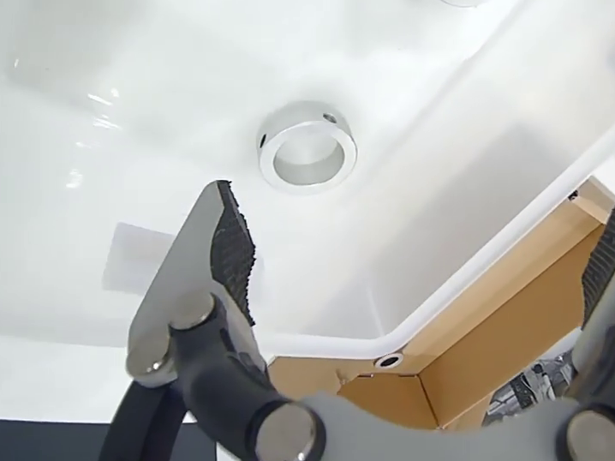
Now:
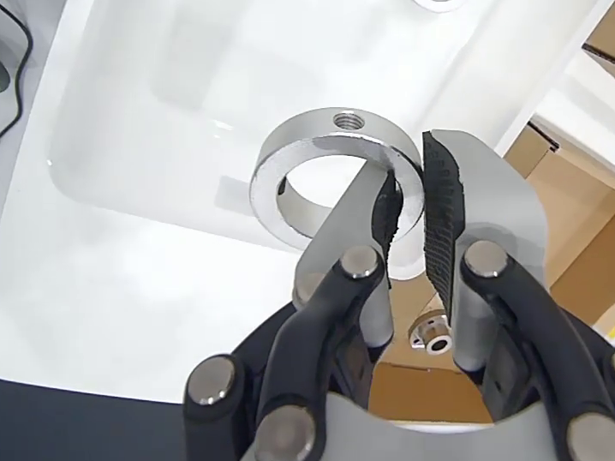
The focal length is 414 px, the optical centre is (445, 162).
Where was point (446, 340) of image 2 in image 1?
[398, 356]
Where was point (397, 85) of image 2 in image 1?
[382, 89]
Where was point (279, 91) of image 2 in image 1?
[214, 86]
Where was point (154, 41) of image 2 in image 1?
[10, 0]
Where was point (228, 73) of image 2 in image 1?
[133, 56]
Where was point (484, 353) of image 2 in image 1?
on the gripper
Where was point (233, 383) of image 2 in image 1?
on the gripper
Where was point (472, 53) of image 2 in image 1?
[485, 57]
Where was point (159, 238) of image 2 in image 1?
[32, 264]
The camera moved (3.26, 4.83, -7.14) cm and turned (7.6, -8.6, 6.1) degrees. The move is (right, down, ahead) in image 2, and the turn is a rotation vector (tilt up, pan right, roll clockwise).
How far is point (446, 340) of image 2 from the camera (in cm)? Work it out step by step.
Same point in image 1: (398, 356)
Lens distortion: small
Without the rotation = (398, 356) rotated by (-7.6, 8.6, -6.1) degrees = (485, 428)
Parallax in y = 428 − 340 = 88 px
Pixels from centre = 428 − 162 = 266 px
Depth = (focal length × move down − pixels from centre × move ahead) ÷ parallax = (414 × 4.83 − 266 × (-7.14)) ÷ 88 = (1999.62 − (-1899.24)) ÷ 88 = 3898.86 ÷ 88 = 44.3 cm
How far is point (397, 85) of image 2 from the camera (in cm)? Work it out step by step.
Same point in image 1: (382, 89)
Lens distortion: small
Without the rotation = (382, 89) rotated by (-7.6, 8.6, -6.1) degrees = (441, 149)
Parallax in y = 149 − 85 = 64 px
Pixels from centre = 149 − 162 = -13 px
Depth = (focal length × move down − pixels from centre × move ahead) ÷ parallax = (414 × 4.83 − (-13) × (-7.14)) ÷ 64 = (1999.62 − 92.82) ÷ 64 = 1906.8 ÷ 64 = 29.8 cm
